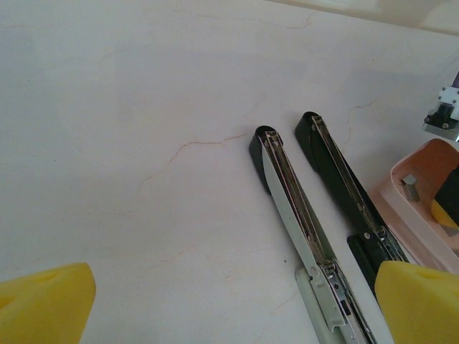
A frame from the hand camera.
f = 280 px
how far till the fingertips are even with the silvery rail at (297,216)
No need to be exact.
About 0.13 m.
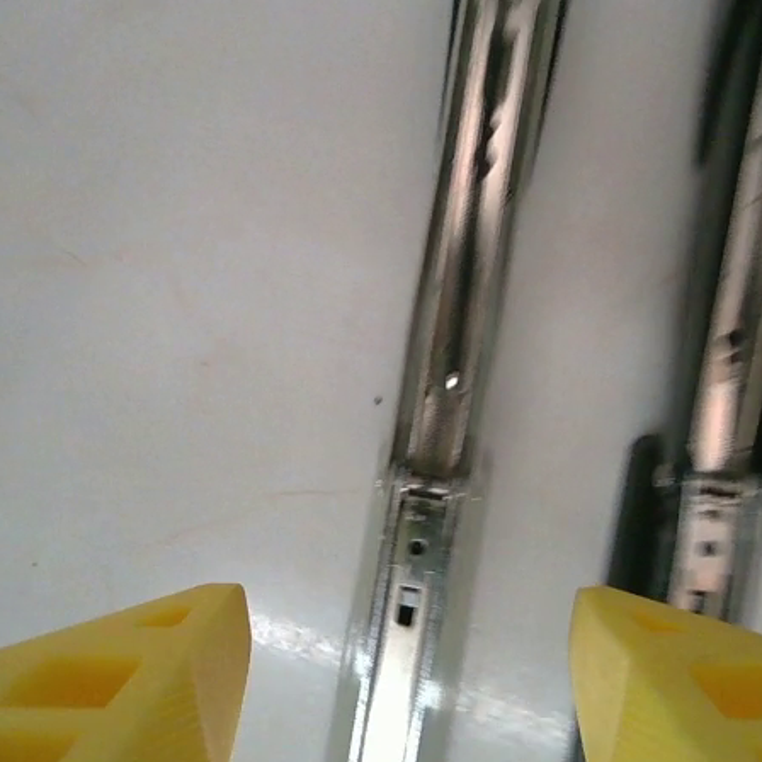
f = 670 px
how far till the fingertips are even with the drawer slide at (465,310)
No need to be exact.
About 0.09 m.
